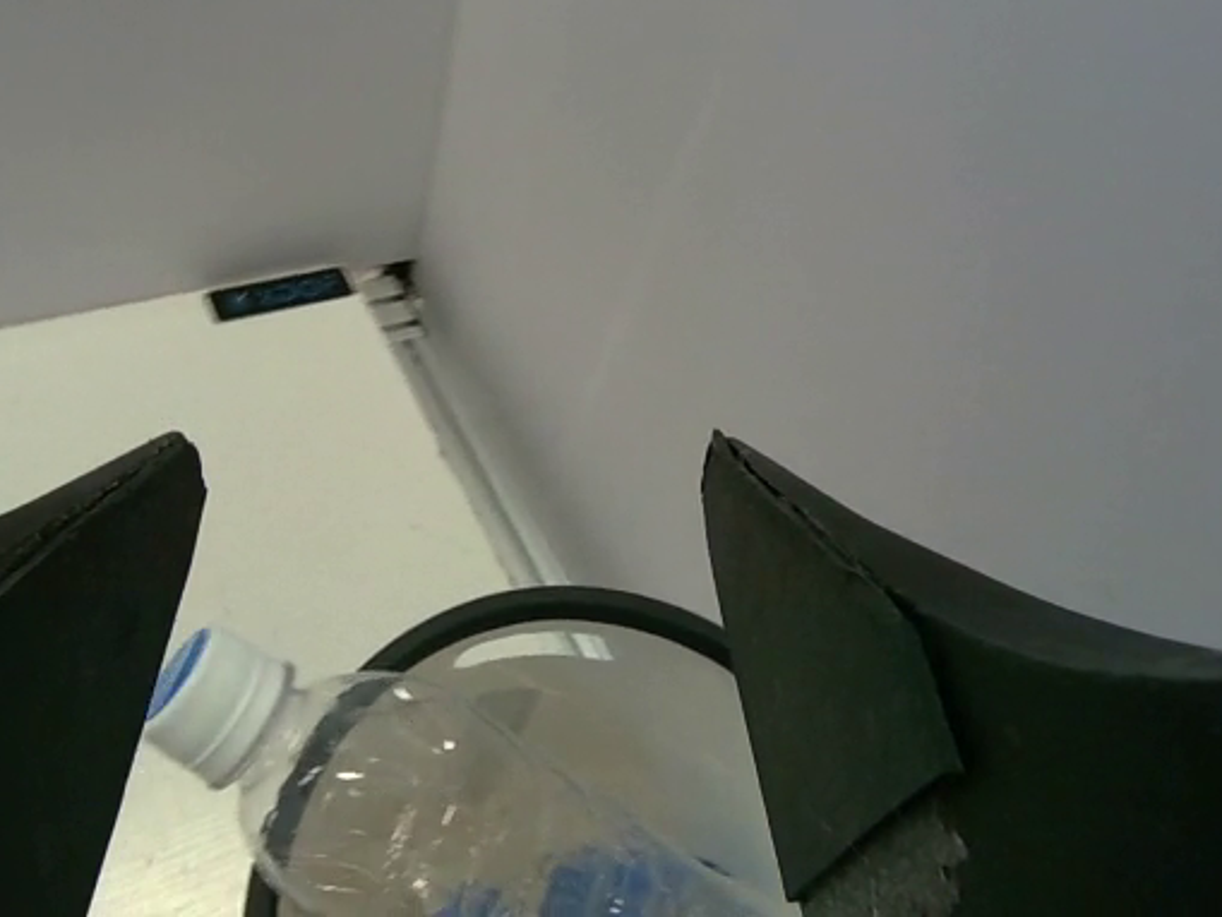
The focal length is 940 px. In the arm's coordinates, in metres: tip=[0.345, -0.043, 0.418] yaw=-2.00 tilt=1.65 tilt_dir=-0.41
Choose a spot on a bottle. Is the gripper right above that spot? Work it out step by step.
Bottle: pixel (327, 759)
Where the gripper would land: (379, 833)
Gap right in the image ≈ -0.018 m
Gap up in the image ≈ 0.015 m
Image right, in the arm's axes = (cos(yaw), sin(yaw)) = (cos(-2.00), sin(-2.00)) = (-0.416, -0.909)
Image up, in the arm's axes = (-sin(yaw), cos(yaw)) = (0.909, -0.416)
Move = gap right · image right + gap up · image up = -0.018 · (-0.416, -0.909) + 0.015 · (0.909, -0.416) = (0.021, 0.010) m
New position = tip + move = (0.345, -0.043) + (0.021, 0.010) = (0.366, -0.033) m
Distance to move = √(0.021² + 0.010²) = 0.023 m
Lined up (within 0.02 m)? 0.023 ≥ 0.02, so no
